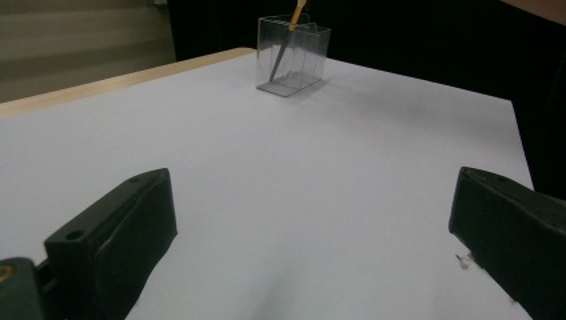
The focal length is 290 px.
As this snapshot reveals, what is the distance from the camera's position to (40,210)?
0.678 ft

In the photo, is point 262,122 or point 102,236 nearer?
point 102,236

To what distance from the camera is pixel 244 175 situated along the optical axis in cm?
26.5

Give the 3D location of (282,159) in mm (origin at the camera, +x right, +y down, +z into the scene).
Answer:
(-1, -1, 292)

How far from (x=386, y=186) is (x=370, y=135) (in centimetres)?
10.1

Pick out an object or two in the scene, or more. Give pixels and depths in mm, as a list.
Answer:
- box (294,56): 405 mm

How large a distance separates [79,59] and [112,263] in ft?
5.419

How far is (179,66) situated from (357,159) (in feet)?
1.391

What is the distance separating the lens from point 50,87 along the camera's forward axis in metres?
1.289

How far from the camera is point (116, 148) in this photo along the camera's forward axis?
28.0 cm

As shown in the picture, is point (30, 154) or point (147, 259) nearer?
point (147, 259)

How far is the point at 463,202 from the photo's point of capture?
8.4 cm

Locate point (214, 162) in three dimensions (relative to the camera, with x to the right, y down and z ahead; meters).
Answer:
(-0.066, 0.002, 0.278)

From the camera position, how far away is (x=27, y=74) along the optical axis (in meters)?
1.207

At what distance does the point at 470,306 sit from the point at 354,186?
0.401 feet

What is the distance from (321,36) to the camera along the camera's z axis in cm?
44.8

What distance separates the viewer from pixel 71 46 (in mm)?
1297

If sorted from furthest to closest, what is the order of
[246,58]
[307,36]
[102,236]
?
[246,58]
[307,36]
[102,236]
